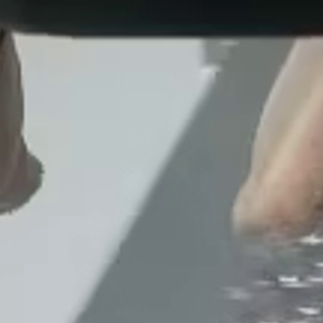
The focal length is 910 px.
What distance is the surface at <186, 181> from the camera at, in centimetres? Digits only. 36.3
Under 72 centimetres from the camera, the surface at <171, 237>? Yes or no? yes
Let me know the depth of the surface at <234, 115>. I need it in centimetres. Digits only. 38.3
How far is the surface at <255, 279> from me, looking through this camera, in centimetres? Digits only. 33.4
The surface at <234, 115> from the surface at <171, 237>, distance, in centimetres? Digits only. 6.6
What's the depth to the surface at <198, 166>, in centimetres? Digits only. 36.7
